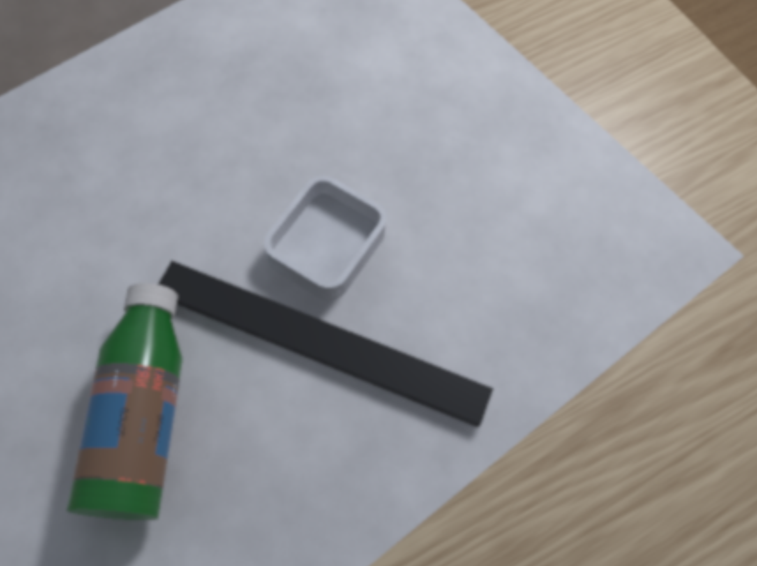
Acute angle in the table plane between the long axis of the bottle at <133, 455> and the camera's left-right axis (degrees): 88
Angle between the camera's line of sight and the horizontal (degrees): 66
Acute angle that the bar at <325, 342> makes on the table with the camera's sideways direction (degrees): 22
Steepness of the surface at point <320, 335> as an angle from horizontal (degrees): 0
